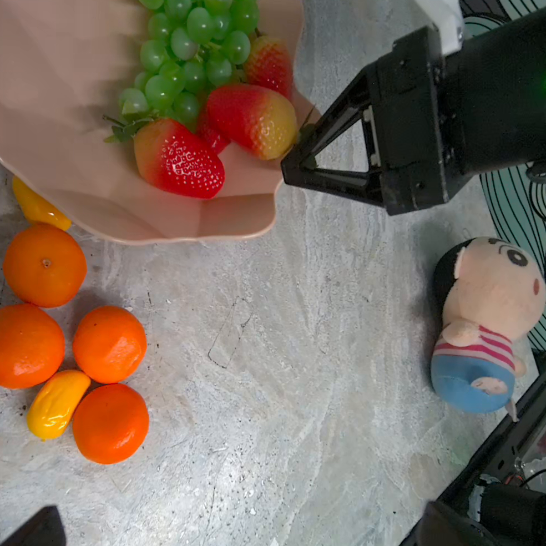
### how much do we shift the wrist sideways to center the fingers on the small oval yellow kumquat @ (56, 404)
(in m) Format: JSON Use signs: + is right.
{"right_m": -0.102}

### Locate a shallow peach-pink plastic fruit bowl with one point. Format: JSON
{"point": [18, 80]}

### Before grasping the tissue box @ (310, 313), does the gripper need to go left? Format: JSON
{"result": null}

